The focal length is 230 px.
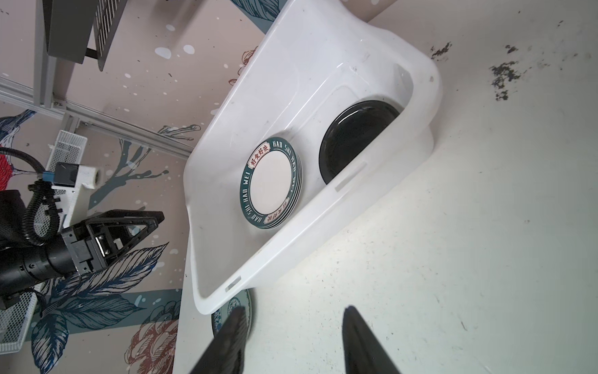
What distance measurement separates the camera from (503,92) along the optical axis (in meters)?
0.276

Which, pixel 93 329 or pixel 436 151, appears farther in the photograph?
pixel 93 329

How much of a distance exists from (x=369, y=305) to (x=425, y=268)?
3.63 inches

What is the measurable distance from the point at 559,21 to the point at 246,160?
0.522 metres

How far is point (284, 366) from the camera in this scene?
0.398 metres

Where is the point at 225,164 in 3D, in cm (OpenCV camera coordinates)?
(-17.5, -5.1, 53.8)

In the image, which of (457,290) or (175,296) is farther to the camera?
(175,296)

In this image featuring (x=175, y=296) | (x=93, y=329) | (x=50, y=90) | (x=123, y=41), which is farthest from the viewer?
(x=175, y=296)

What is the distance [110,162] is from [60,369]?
1.655 ft

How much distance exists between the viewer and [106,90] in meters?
0.597

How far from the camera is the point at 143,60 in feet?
1.724

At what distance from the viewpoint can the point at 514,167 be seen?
0.256 meters

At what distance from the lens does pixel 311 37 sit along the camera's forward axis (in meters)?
0.403

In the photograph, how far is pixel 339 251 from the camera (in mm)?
375

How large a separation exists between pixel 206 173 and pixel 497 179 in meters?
0.510

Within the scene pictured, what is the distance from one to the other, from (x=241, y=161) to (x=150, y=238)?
443 mm

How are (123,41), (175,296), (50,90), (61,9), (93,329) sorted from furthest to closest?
(175,296) → (93,329) → (50,90) → (123,41) → (61,9)

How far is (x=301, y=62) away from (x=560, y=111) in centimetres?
35.9

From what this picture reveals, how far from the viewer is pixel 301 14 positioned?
1.221 feet

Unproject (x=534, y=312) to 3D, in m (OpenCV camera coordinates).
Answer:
(0.226, 0.112, 0.224)

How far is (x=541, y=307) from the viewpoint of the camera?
0.222 m

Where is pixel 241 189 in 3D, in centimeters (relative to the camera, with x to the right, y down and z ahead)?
(-13.5, 0.6, 53.4)

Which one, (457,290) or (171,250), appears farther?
(171,250)
